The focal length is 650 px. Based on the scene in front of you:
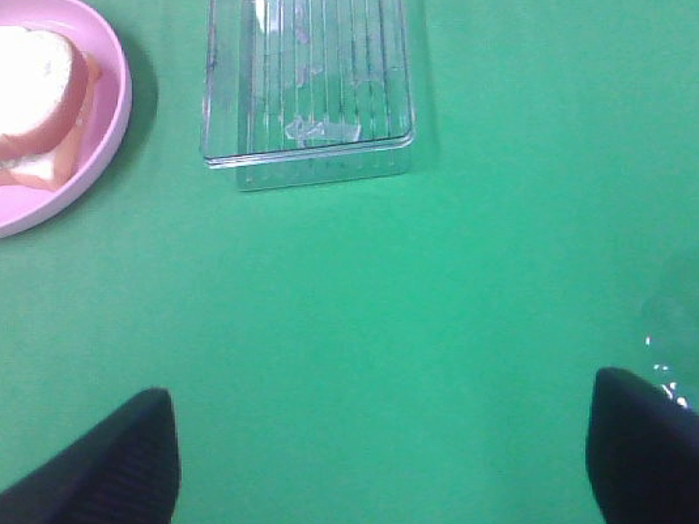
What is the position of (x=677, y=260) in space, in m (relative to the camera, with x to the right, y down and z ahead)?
(0.190, -0.001, 0.376)

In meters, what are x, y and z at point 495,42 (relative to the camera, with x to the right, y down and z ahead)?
(0.102, -0.152, 0.451)

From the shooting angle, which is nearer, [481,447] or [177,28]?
[481,447]

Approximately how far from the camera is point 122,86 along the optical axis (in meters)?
0.437

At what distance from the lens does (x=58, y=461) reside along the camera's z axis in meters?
0.088

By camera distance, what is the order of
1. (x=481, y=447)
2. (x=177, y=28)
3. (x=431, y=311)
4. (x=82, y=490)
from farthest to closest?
(x=177, y=28)
(x=431, y=311)
(x=481, y=447)
(x=82, y=490)

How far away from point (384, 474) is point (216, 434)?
0.097 meters

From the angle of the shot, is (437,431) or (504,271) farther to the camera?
(504,271)

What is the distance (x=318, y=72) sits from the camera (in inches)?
18.16

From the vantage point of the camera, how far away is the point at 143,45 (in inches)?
19.27

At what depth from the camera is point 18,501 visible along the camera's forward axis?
0.080m

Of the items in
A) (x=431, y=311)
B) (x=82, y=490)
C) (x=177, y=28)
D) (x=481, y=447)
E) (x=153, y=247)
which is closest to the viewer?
(x=82, y=490)

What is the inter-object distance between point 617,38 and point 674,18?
0.041 m

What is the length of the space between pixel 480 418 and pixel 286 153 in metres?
0.190

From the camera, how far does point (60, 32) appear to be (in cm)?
48.6

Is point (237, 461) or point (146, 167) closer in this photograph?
point (237, 461)

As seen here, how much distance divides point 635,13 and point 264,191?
28.1 centimetres

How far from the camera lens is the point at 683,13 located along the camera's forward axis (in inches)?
17.33

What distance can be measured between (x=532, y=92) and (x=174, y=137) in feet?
0.804

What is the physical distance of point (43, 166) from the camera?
43.5cm

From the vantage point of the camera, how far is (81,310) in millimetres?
412

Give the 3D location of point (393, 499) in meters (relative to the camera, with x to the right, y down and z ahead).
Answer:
(0.023, 0.125, 0.345)

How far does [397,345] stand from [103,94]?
27.0cm
